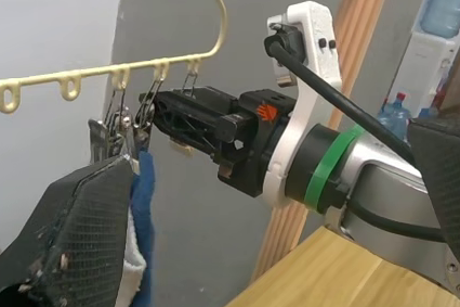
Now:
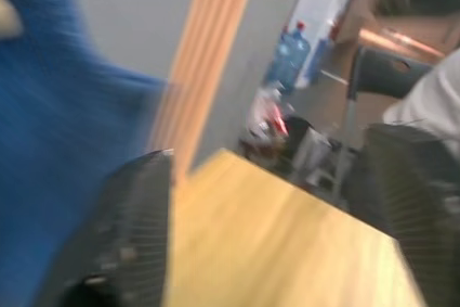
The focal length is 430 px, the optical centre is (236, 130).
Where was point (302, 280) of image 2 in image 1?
out of view
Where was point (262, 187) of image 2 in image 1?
[357, 255]
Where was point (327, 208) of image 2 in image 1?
[413, 277]
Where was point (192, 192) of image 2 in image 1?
[300, 257]
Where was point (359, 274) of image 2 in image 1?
out of view
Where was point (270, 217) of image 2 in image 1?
[363, 281]
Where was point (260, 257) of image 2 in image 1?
out of view
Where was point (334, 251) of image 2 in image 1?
out of view
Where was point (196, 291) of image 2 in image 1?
out of view
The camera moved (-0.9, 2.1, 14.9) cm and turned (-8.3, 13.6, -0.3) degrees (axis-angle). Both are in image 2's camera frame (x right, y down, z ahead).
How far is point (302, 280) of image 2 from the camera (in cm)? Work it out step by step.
In image 1: out of view, so can't triangulate
Estimated depth ≈ 38.0 cm
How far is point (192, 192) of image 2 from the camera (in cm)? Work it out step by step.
In image 1: (300, 257)
Lens distortion: small
Corrected for the turn = (300, 257) rotated by (8.3, -13.6, 0.3) degrees = (196, 191)
Parallax in x = 196 - 192 = 4 px, too small to triangulate
Estimated depth ≈ 42.6 cm
